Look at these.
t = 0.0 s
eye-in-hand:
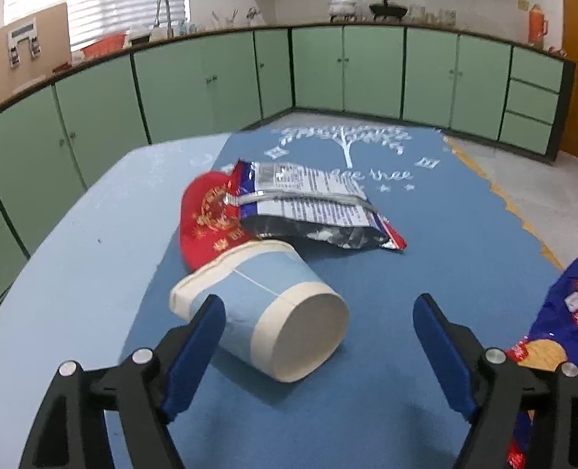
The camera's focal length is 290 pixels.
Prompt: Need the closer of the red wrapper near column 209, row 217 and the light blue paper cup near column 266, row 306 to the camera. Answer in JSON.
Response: {"estimate": "light blue paper cup"}

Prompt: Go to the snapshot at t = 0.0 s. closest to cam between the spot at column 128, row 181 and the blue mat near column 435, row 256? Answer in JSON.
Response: {"estimate": "blue mat near column 435, row 256"}

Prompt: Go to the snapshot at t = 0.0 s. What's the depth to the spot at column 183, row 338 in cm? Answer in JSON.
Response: {"estimate_cm": 8.5}

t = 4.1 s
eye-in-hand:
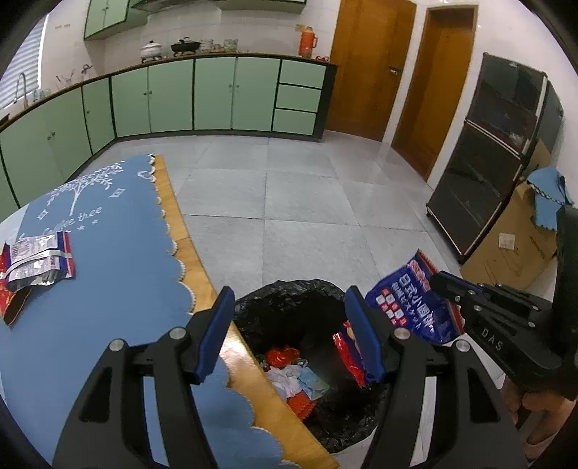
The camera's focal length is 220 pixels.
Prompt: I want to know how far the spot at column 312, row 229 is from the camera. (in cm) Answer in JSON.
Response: {"estimate_cm": 104.9}

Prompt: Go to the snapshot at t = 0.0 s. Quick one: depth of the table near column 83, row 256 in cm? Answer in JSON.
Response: {"estimate_cm": 23.9}

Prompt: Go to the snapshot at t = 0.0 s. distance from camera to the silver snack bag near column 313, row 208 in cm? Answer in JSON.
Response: {"estimate_cm": 20.0}

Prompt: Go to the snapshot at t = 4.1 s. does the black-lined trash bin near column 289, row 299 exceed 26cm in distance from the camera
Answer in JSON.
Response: {"estimate": true}

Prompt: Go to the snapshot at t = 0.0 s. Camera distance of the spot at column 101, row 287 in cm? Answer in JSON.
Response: {"estimate_cm": 20.3}

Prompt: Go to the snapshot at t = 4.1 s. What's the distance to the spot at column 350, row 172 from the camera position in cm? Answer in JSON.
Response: {"estimate_cm": 157.6}

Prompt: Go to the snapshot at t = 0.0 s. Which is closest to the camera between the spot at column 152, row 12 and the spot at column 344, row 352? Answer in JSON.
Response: {"estimate": "spot at column 344, row 352"}

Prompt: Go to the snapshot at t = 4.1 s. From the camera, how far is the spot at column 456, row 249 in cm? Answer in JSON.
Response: {"estimate_cm": 103.5}

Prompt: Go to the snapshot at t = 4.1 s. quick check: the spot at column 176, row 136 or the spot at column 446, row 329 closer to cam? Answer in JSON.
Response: {"estimate": "spot at column 446, row 329"}

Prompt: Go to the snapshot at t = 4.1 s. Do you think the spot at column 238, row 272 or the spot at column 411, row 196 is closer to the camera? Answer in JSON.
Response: {"estimate": "spot at column 238, row 272"}

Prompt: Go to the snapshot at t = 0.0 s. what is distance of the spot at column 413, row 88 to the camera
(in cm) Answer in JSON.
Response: {"estimate_cm": 167.7}

